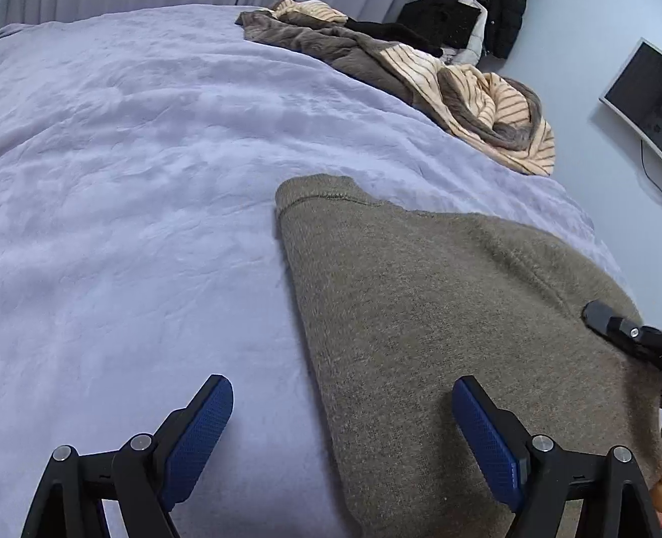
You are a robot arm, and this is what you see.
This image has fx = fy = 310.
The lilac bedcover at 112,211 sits 7.2 inches from the camera.
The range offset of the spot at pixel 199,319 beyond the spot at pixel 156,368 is 1.0 inches.
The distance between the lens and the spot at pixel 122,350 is 5.6 inches.
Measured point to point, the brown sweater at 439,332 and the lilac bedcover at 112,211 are 9.1 inches apart.
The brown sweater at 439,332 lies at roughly 5.9 inches from the camera.
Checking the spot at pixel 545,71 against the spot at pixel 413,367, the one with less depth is the spot at pixel 413,367.
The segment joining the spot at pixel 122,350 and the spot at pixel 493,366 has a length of 7.9 inches.
